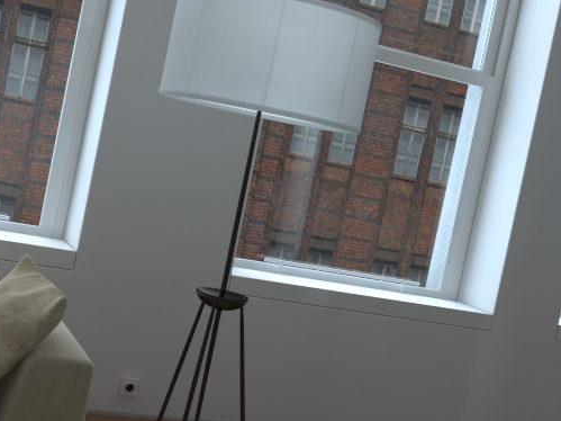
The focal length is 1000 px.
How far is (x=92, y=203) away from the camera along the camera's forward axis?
412cm

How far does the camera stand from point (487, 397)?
500 cm

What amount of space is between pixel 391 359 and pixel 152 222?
1365mm

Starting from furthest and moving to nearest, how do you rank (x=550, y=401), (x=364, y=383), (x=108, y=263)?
(x=550, y=401) > (x=364, y=383) > (x=108, y=263)

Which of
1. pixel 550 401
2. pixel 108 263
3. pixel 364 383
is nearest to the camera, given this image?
pixel 108 263

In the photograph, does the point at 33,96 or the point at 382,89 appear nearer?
the point at 33,96

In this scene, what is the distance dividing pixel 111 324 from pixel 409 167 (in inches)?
68.7

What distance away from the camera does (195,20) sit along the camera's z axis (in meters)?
3.13

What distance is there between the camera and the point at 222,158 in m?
4.31

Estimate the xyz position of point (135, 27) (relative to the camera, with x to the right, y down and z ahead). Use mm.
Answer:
(-600, -756, 4087)

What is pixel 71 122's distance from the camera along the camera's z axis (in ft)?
14.3

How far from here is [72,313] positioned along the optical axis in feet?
13.6

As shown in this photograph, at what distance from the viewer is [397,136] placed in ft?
16.4

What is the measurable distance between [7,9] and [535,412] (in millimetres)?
3227

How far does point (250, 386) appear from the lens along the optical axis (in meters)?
4.50

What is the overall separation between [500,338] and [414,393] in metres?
0.53

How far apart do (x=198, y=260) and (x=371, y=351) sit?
0.98 m

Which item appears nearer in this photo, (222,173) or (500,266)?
(222,173)

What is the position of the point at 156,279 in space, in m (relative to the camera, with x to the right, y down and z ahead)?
(-0.53, 0.30, 4.27)

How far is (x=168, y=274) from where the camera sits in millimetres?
4284

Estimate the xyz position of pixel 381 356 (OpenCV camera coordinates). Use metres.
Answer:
(0.47, 0.69, 4.74)

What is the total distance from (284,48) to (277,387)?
78.6 inches
